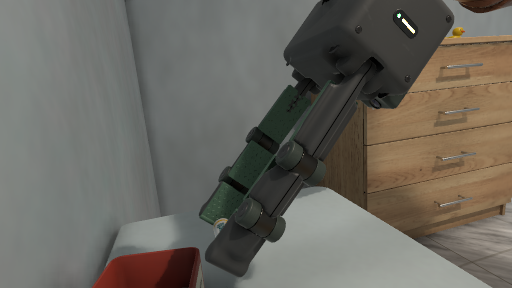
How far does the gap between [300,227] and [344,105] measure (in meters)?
0.30

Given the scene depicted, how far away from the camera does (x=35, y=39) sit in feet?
0.93

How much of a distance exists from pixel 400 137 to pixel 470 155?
318 millimetres

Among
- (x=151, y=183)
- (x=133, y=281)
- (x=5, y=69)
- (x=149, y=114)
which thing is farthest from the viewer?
(x=149, y=114)

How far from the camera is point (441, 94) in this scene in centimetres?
105.0

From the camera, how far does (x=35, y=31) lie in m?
0.29

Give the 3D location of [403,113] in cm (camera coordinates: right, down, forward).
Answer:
(53.8, -11.1, 101.6)

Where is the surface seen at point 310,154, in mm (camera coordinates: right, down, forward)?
(30, 6, 154)

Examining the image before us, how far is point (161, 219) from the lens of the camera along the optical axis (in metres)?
0.49

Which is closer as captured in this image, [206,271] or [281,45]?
[206,271]

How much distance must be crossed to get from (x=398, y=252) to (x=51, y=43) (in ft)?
1.58

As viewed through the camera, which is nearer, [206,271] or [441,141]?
[206,271]

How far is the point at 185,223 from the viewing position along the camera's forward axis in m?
0.47

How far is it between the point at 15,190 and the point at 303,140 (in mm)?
222

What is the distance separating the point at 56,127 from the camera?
302 mm

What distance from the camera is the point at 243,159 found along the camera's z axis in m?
0.22

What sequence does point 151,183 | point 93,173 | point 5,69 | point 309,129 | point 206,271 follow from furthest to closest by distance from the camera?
point 151,183, point 93,173, point 206,271, point 5,69, point 309,129

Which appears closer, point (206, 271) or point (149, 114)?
point (206, 271)

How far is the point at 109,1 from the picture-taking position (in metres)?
0.74

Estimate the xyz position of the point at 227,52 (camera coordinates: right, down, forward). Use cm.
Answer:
(-12.3, -39.4, 120.0)

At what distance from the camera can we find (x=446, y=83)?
3.438ft

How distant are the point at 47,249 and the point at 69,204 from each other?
68 mm

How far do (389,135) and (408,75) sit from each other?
3.097 feet
